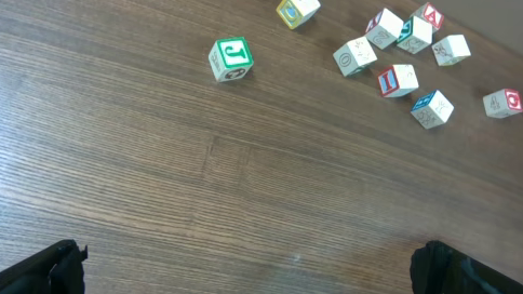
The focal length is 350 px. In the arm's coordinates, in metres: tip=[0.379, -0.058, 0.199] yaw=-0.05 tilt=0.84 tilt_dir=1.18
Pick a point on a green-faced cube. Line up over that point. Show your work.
Green-faced cube: at (230, 58)
Spot straight below the gripper: (160, 253)
Gap right in the image ≈ 0.045 m
Gap up in the image ≈ 0.169 m
Image right, in the arm's axes = (cos(yaw), sin(yaw)) = (cos(-0.05), sin(-0.05)) = (0.999, -0.050)
Image up, in the arm's axes = (-sin(yaw), cos(yaw)) = (0.050, 0.999)
Move = gap right × image right + gap up × image up = 0.045 × (0.999, -0.050) + 0.169 × (0.050, 0.999) = (0.053, 0.167) m
Target = tip + move = (0.379, -0.058) + (0.053, 0.167) = (0.432, 0.109) m
Length of the move = √(0.053² + 0.167²) = 0.175 m
Lined up to begin with (within 0.02 m)? 0.175 ≥ 0.02, so no
